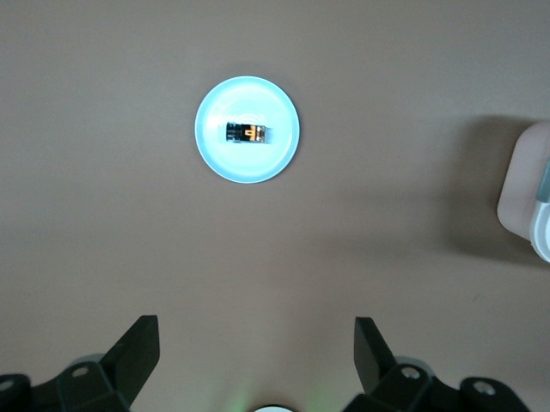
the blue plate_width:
18.8 centimetres
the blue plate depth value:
60.6 centimetres
